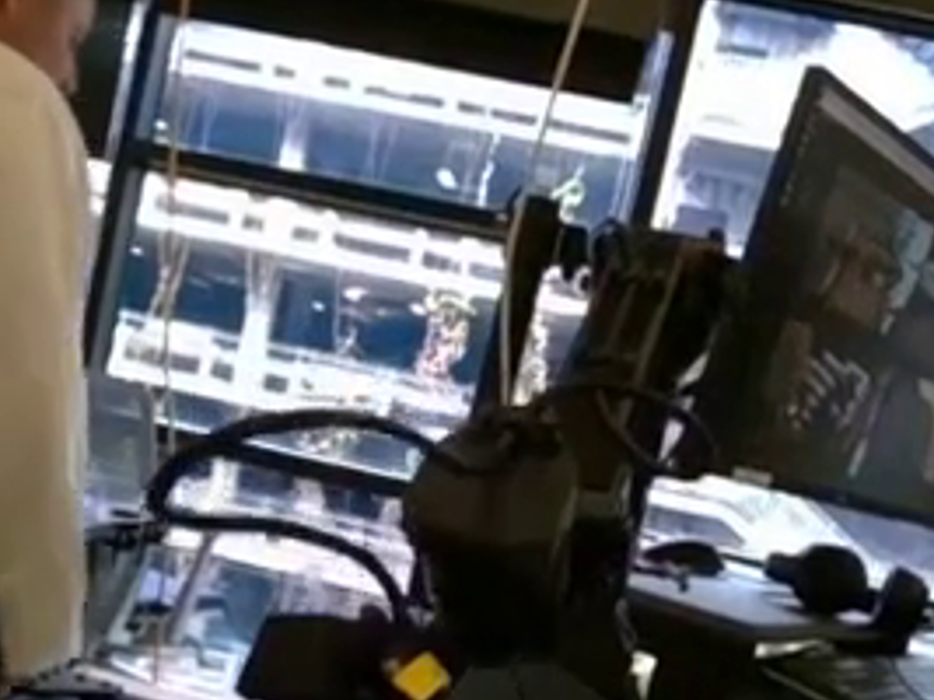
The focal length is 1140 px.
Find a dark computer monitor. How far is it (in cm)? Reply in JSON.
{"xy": [890, 306], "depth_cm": 113.5}
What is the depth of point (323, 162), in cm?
325.0
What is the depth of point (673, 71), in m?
2.970
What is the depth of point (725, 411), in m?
0.992
